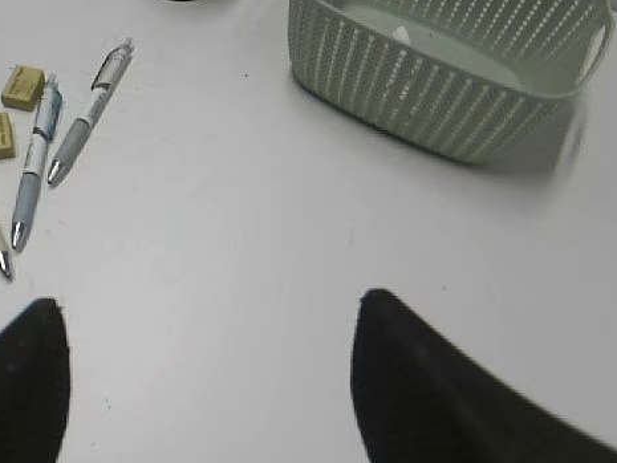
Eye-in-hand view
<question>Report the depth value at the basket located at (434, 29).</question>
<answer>0.548 m</answer>
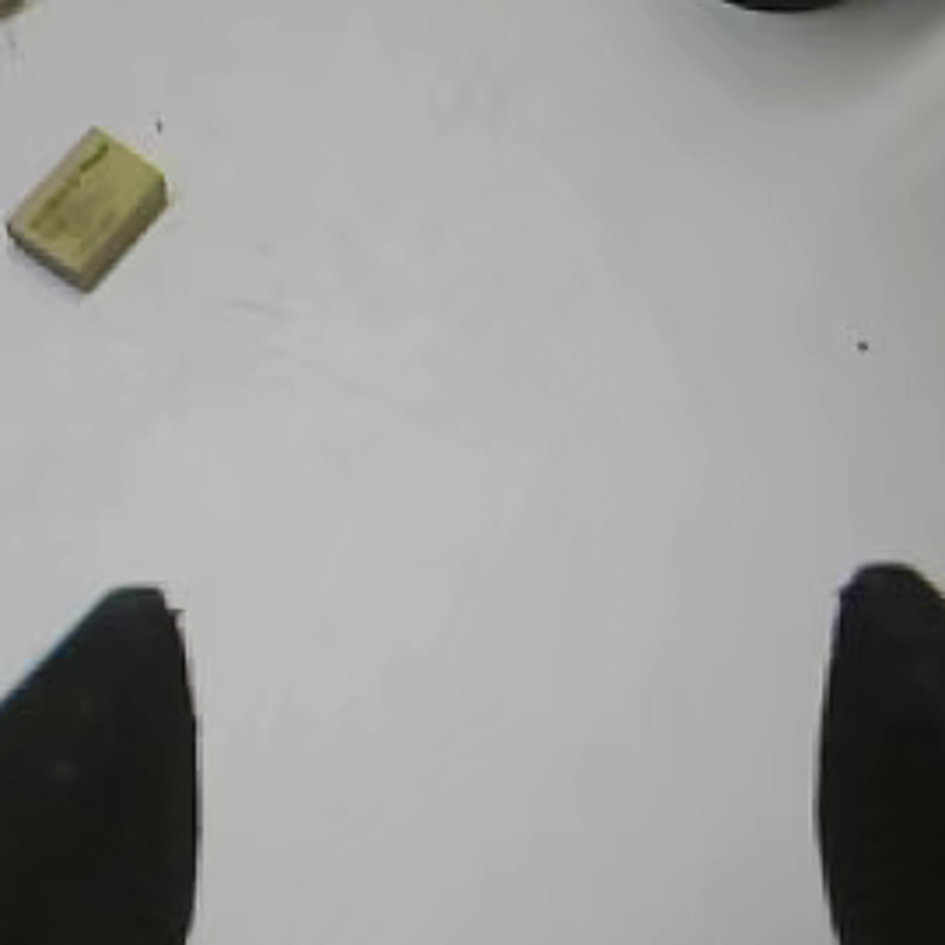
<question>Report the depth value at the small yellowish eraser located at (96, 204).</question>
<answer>0.390 m</answer>
